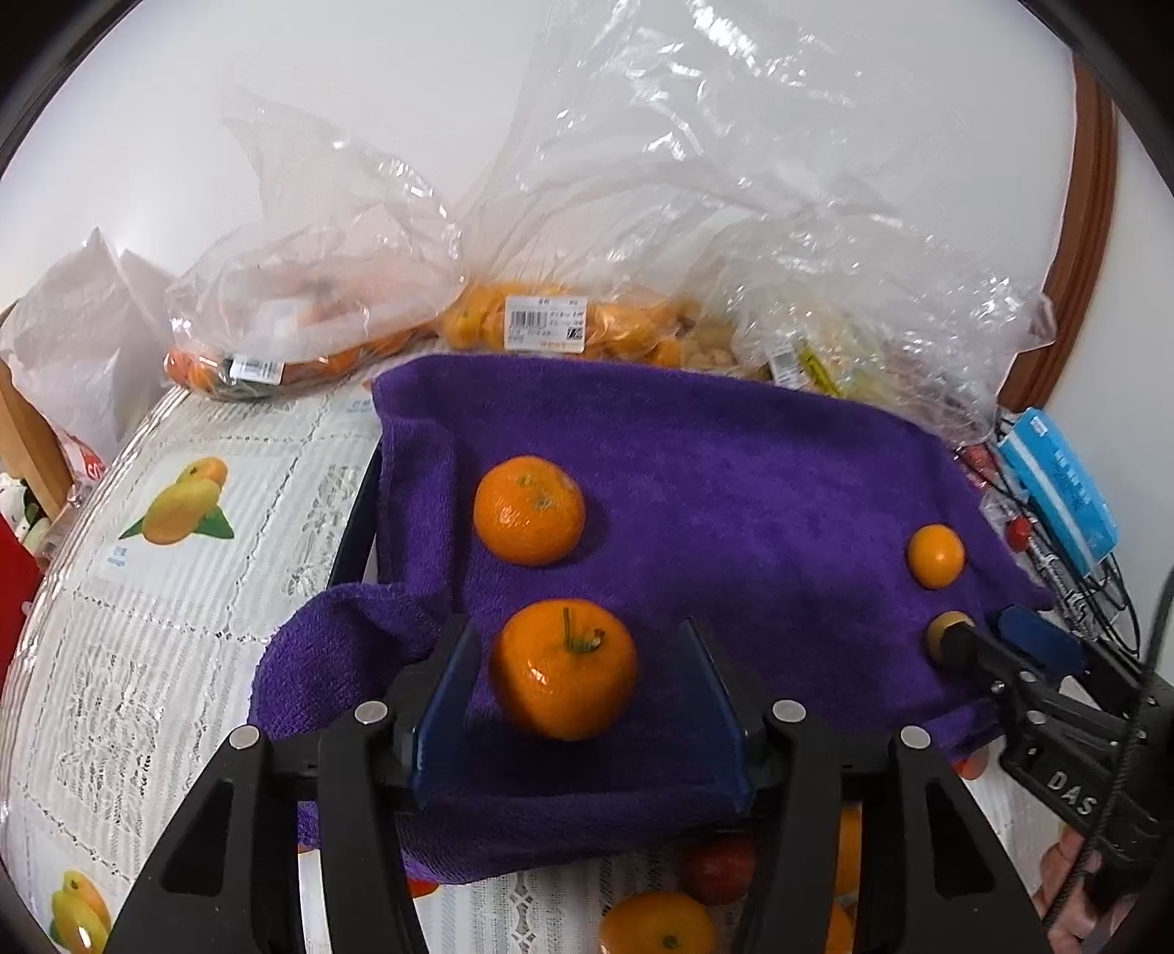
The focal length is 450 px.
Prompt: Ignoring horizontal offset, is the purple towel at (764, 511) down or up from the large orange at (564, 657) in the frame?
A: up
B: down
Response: A

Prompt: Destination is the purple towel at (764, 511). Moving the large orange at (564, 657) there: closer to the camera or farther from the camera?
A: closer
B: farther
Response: B

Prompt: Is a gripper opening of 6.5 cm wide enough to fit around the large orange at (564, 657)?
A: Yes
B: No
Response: A

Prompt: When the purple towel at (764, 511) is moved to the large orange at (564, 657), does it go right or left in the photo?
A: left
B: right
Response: A

